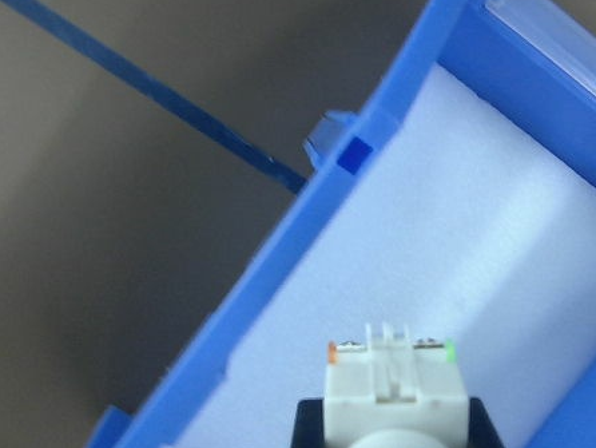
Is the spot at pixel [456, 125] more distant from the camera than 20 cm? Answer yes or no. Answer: yes
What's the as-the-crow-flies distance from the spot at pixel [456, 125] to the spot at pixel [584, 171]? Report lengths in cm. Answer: 7.0 cm
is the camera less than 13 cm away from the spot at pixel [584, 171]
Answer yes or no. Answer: no
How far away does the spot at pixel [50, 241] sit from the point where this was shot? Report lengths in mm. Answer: 325 mm
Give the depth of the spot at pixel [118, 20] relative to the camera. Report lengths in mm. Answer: 304 mm
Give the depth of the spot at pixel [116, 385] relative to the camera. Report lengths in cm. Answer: 34.0 cm
